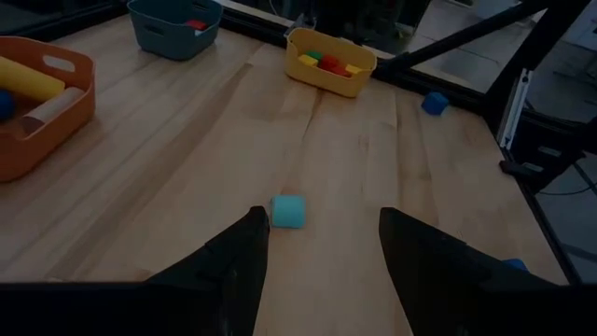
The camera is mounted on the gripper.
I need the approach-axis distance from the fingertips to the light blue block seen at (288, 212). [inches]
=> Roughly 6.4in ahead of the tips.
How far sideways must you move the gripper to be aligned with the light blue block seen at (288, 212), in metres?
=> From here, 0.022m to the left.
